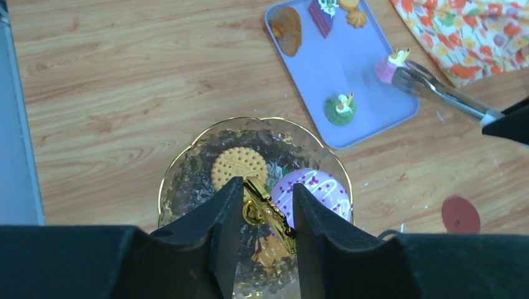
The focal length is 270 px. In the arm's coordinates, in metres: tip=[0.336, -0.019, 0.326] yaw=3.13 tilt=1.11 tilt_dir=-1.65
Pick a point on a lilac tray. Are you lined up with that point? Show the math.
Lilac tray: pixel (331, 65)
Going straight down, the gripper lands at: (245, 206)
Error right in the picture ≈ 0.157 m
Error up in the picture ≈ 0.271 m
Picture right, in the arm's axes = (cos(yaw), sin(yaw)) = (cos(3.13), sin(3.13)) = (-1.000, 0.012)
Picture up, in the arm's axes = (-sin(yaw), cos(yaw)) = (-0.012, -1.000)
Move = error right × picture right + error up × picture up = 0.157 × (-1.000, 0.012) + 0.271 × (-0.012, -1.000) = (-0.160, -0.269) m
Goal = tip + move = (0.336, -0.019) + (-0.160, -0.269) = (0.176, -0.288) m
Distance to move = √((-0.160)² + (-0.269)²) = 0.313 m
Lined up (within 0.02 m)? 0.313 ≥ 0.02, so no
